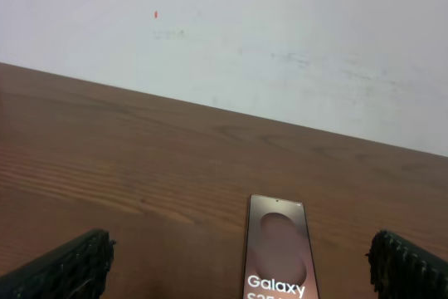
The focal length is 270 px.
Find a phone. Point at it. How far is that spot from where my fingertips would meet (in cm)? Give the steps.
Where the fingertips would meet: at (241, 245), depth: about 9.5 cm
Phone: at (280, 273), depth: about 27.1 cm
Ahead = object depth - fingertip depth = 27.1 - 9.5 = 17.6 cm
Right of the fingertips: about 3.7 cm
Down from the fingertips: about 9.1 cm
Total distance = sqrt(ahead^2 + right^2 + down^2) = sqrt(17.6^2 + 3.7^2 + 9.1^2) = 20.2 cm
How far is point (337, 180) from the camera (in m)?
0.460
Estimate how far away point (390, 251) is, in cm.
8.6
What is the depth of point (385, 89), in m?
0.582
